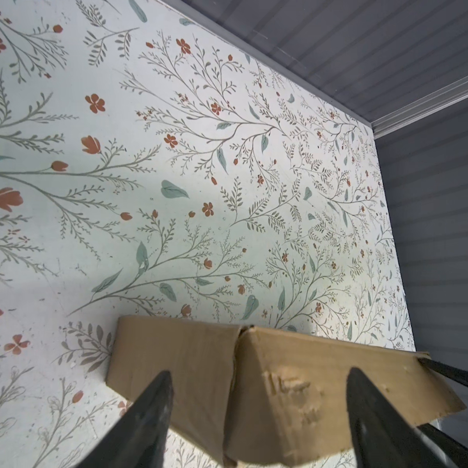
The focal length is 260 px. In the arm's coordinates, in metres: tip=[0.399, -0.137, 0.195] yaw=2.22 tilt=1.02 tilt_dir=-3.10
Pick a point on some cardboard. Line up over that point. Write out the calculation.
Cardboard: at (259, 382)
Going straight down, the gripper lands at: (132, 357)
Error right in the picture: about 0.011 m
Error up in the picture: about -0.002 m
Picture right, in the arm's axes = (cos(yaw), sin(yaw)) = (cos(2.22), sin(2.22)) = (-0.605, 0.797)
Picture up, in the arm's axes = (-sin(yaw), cos(yaw)) = (-0.797, -0.605)
Move = error right * picture right + error up * picture up = 0.011 * (-0.605, 0.797) + (-0.002) * (-0.797, -0.605) = (-0.005, 0.010) m
New position = tip + move = (0.399, -0.137) + (-0.005, 0.010) = (0.394, -0.127) m
Length of the move = sqrt((-0.005)^2 + 0.010^2) = 0.011 m
Lined up before the move (within 0.02 m)? 0.011 < 0.02, so yes
